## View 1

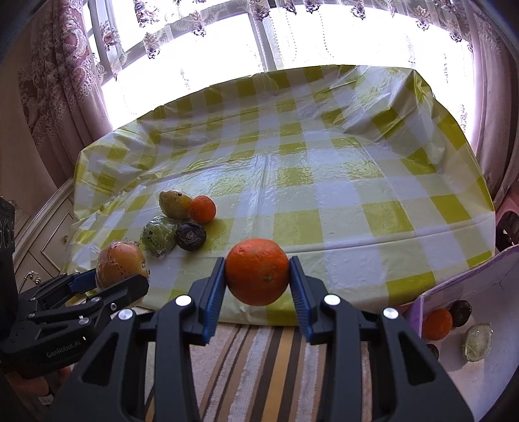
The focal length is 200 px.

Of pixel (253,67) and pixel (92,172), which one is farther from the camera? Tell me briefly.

Farther: pixel (253,67)

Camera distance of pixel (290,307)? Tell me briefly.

6.4 in from the camera.

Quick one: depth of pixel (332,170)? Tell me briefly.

12.0 in, roughly.

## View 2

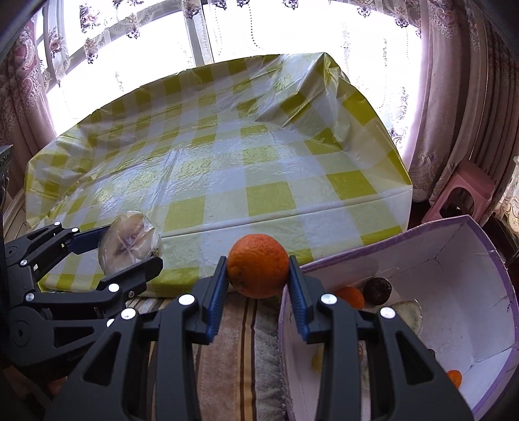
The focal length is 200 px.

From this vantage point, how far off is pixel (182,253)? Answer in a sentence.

It's roughly 8.3 in from the lens.

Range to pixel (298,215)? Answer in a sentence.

The camera is 8.9 in from pixel (298,215).

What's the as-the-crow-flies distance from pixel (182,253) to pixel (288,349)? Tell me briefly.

~5.9 in

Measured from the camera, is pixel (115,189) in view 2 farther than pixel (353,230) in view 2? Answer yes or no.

Yes

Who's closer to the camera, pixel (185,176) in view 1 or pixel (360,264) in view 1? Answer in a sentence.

Pixel (360,264) in view 1 is closer.

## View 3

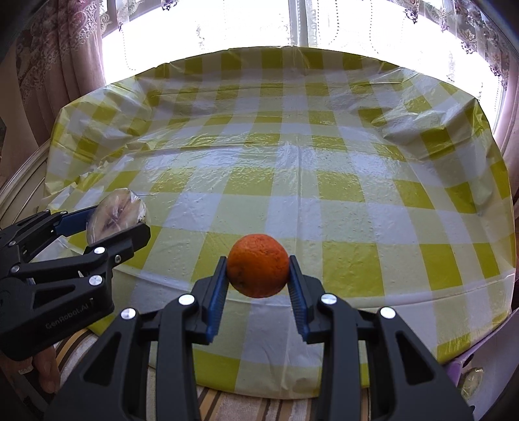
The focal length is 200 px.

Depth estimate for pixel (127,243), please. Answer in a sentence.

I'd say 4.2 in.

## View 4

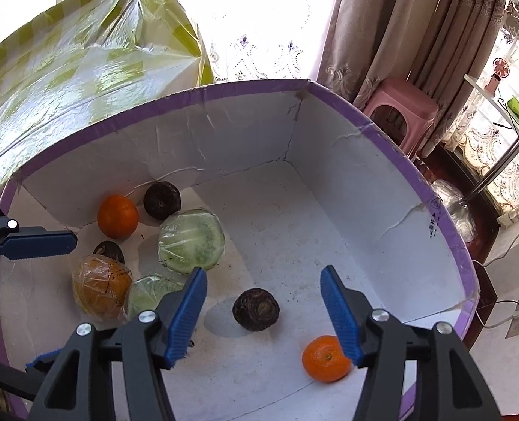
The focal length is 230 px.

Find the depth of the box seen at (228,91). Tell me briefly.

7.1 in, roughly.

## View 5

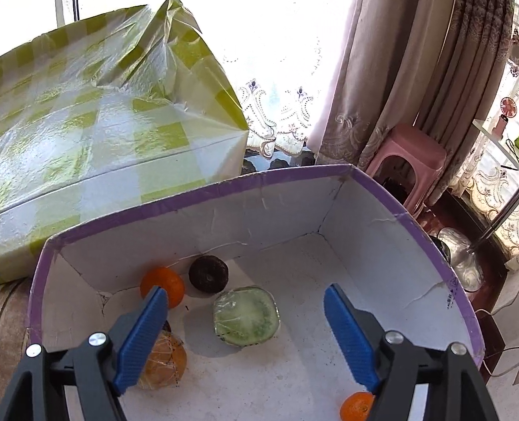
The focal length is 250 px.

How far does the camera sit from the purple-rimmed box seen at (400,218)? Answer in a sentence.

The depth is 8.5 in.

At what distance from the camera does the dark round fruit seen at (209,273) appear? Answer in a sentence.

The depth is 9.5 in.

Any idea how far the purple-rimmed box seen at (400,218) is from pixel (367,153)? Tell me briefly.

Around 36.6 in, point to point.

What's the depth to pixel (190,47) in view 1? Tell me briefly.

Somewhere near 19.5 in.

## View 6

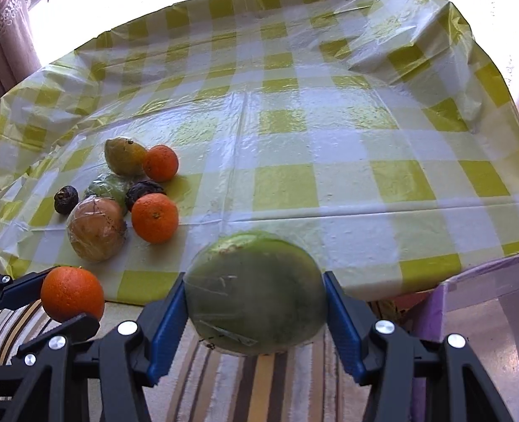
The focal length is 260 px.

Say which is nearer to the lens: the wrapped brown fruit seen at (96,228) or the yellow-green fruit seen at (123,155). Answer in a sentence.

The nearer one is the wrapped brown fruit.

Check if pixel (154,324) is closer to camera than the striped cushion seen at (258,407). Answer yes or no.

Yes

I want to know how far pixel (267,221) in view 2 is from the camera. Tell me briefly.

Depth: 8.9 in.

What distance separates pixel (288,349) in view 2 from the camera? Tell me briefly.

Maybe 5.4 in.

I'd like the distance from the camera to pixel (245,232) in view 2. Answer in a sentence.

It's about 8.6 in away.

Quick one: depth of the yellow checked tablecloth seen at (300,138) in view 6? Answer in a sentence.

That's 10.9 in.

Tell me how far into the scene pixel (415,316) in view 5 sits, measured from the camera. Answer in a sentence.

It's roughly 8.0 in from the lens.

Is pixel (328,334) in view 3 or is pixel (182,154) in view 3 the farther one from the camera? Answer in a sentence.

Pixel (182,154) in view 3 sits farther back.

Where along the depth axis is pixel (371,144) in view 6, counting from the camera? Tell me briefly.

10.0 in, roughly.

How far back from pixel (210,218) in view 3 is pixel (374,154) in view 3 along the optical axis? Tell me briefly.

Estimated 2.7 in.

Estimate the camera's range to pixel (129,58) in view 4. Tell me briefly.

About 8.7 in from the camera.

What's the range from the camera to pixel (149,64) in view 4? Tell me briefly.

8.0 in or so.

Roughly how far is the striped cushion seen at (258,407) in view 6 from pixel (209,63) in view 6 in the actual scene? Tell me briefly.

Around 22.6 in.

